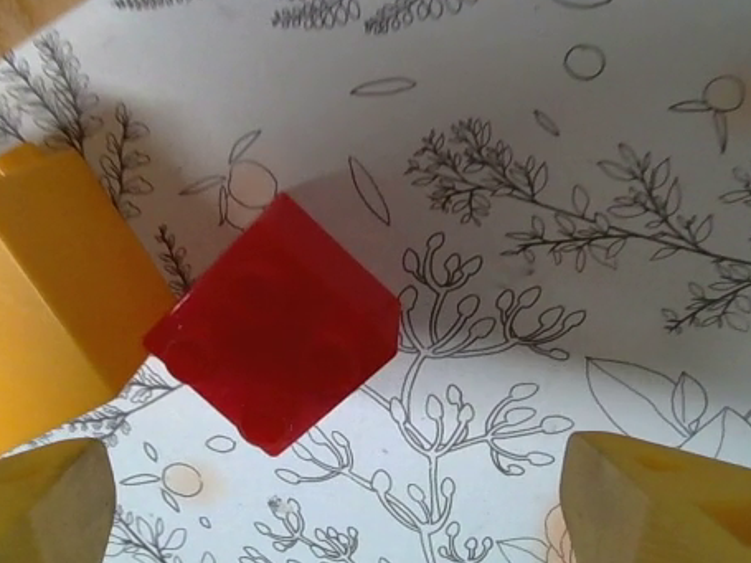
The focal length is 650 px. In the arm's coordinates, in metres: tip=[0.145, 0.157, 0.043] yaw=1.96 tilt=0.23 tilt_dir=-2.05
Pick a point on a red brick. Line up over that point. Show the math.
Red brick: pixel (278, 344)
Spot straight below the gripper: (348, 416)
Gap right in the picture ≈ -0.011 m
Gap up in the picture ≈ 0.012 m
Picture right, in the arm's axes = (cos(yaw), sin(yaw)) = (cos(1.96), sin(1.96)) = (-0.379, 0.925)
Picture up, in the arm's axes = (-sin(yaw), cos(yaw)) = (-0.925, -0.379)
Move = gap right * picture right + gap up * picture up = -0.011 * (-0.379, 0.925) + 0.012 * (-0.925, -0.379) = (-0.007, -0.015) m
Target = tip + move = (0.145, 0.157) + (-0.007, -0.015) = (0.138, 0.142) m
Distance to move = sqrt((-0.007)^2 + (-0.015)^2) = 0.017 m
Lined up before the move (within 0.02 m)? 0.017 < 0.02, so yes
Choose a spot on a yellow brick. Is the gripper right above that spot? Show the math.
Yellow brick: pixel (4, 319)
Spot straight below the gripper: (348, 416)
Gap right in the picture ≈ -0.053 m
Gap up in the picture ≈ 0.018 m
Picture right, in the arm's axes = (cos(yaw), sin(yaw)) = (cos(1.96), sin(1.96)) = (-0.379, 0.925)
Picture up, in the arm's axes = (-sin(yaw), cos(yaw)) = (-0.925, -0.379)
Move = gap right * picture right + gap up * picture up = -0.053 * (-0.379, 0.925) + 0.018 * (-0.925, -0.379) = (0.003, -0.056) m
Target = tip + move = (0.145, 0.157) + (0.003, -0.056) = (0.148, 0.101) m
Distance to move = sqrt(0.003^2 + (-0.056)^2) = 0.056 m
Lined up (within 0.02 m)? 0.056 >= 0.02, so no
